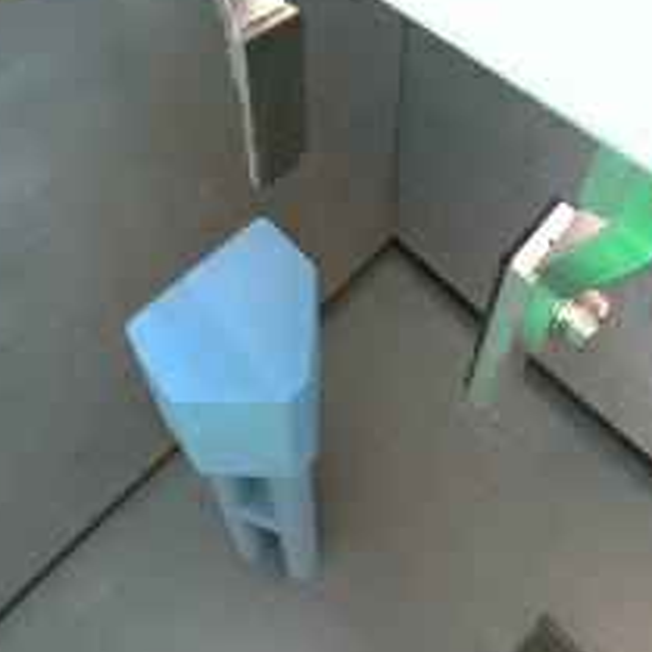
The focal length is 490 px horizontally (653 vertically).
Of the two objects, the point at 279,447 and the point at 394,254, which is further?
the point at 394,254

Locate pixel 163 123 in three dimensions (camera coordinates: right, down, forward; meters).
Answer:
(-0.100, -0.094, 0.308)

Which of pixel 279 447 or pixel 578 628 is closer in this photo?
pixel 279 447

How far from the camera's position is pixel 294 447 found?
0.174m

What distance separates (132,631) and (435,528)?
0.580ft

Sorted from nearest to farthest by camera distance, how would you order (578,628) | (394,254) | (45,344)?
(578,628) < (45,344) < (394,254)

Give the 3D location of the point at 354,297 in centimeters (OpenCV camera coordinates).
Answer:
(2.2, -1.6, 37.6)

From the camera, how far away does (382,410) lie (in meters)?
0.327

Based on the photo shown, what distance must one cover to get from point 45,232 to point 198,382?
17.0cm

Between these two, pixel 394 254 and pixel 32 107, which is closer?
pixel 32 107

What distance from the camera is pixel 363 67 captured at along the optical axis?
37.8cm

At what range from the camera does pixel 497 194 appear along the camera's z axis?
1.140ft

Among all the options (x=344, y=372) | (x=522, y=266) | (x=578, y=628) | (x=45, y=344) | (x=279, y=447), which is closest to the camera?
(x=522, y=266)

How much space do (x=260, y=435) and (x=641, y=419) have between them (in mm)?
252

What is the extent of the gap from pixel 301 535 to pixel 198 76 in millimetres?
223

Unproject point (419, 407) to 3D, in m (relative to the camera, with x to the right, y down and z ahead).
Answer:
(0.063, 0.041, 0.327)

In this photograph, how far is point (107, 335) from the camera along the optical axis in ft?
0.957

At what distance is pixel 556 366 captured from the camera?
0.323m

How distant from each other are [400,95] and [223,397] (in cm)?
30.0

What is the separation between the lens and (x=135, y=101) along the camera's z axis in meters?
0.300

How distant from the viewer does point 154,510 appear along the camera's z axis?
298 mm

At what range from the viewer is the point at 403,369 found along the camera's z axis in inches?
13.47

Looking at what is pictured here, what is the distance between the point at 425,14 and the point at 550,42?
21 millimetres
